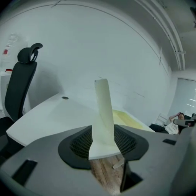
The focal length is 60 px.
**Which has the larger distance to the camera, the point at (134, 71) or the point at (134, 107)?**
point at (134, 107)

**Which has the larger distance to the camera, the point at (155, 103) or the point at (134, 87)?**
point at (155, 103)

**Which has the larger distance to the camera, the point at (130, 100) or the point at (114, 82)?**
point at (130, 100)

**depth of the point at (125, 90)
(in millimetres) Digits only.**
795

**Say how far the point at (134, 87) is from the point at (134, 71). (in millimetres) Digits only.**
246

